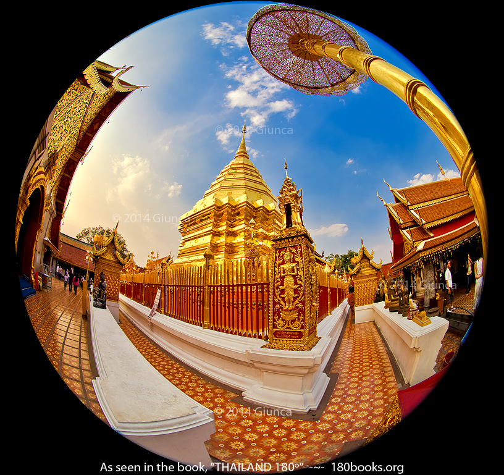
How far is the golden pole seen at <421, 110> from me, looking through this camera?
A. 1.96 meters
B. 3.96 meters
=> B
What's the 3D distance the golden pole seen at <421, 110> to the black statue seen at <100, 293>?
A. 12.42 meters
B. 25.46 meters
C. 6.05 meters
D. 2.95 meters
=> C
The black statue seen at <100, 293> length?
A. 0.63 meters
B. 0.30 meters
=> A
